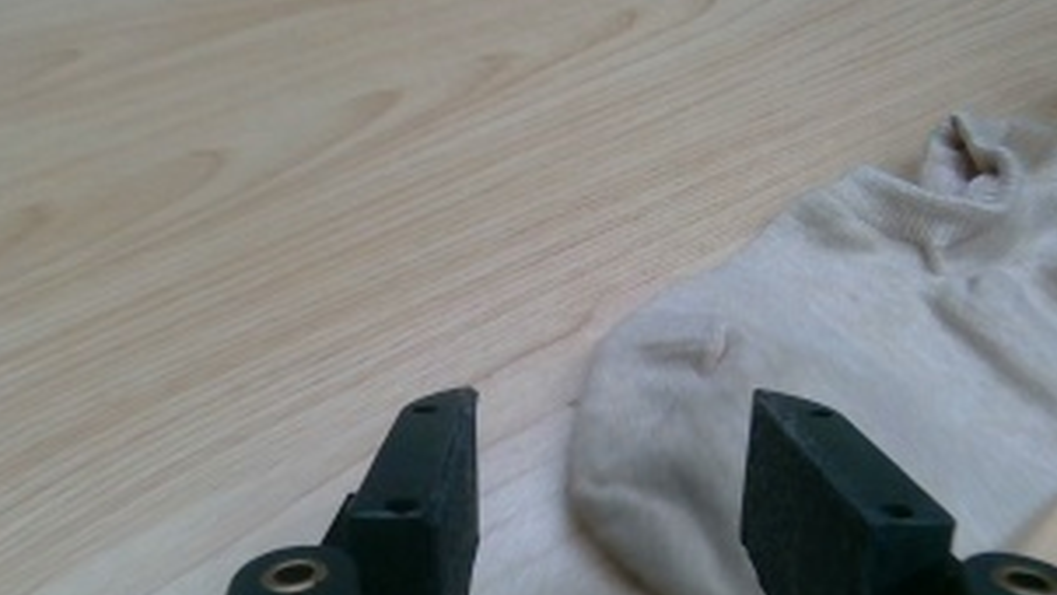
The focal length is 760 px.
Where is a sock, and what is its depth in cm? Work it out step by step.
Pixel: (967, 306)
Edges: (790, 212), (1010, 536)
Size in the image = sqrt((1010 - 790)^2 + (536 - 212)^2) = 392 px
Actual size: about 8.9 cm
Distance from the camera = focal length * actual size / size in the image = 760 * 8.9 / 392 = 17.3 cm
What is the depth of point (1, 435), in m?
0.145
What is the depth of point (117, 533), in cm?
13.5
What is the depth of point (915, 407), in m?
0.156
